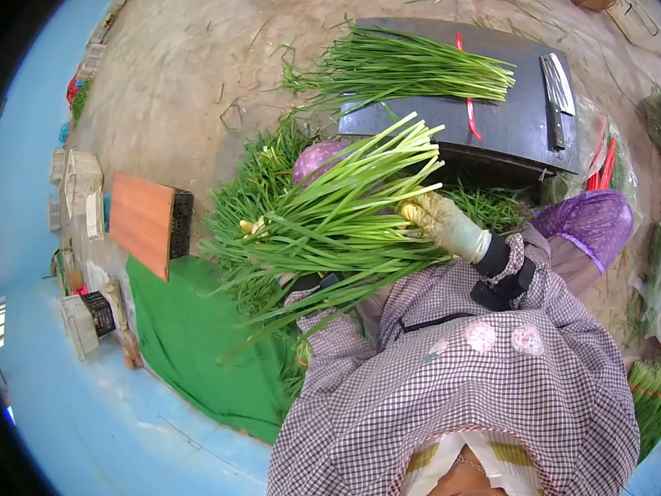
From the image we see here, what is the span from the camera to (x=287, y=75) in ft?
2.787

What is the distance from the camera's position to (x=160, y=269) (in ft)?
2.715

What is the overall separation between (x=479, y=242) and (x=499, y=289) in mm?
86

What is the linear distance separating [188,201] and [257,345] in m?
0.721

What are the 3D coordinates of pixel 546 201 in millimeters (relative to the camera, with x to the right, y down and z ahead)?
(620, -141, 529)

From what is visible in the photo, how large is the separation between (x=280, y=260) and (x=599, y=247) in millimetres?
563

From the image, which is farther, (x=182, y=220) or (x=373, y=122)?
(x=182, y=220)

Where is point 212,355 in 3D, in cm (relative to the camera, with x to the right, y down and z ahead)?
(-64.0, 55.7, 115.5)

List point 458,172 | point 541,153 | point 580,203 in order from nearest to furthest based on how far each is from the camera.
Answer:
point 580,203, point 541,153, point 458,172

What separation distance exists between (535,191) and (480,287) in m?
0.570

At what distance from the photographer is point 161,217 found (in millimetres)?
792

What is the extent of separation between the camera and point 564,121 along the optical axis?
347mm

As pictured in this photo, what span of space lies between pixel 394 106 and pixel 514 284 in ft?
1.448

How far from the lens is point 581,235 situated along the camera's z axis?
29.2cm

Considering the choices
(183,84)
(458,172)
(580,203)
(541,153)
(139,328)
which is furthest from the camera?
(139,328)

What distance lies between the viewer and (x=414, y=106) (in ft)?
1.564

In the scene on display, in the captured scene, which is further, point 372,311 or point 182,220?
point 182,220

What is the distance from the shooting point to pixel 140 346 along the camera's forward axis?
1379 millimetres

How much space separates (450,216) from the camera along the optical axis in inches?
11.95

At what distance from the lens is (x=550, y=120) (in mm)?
359

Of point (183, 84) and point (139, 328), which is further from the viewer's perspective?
point (139, 328)

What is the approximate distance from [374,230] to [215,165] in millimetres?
936

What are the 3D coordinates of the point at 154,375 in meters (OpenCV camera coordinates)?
(-1.391, 0.947, 1.416)
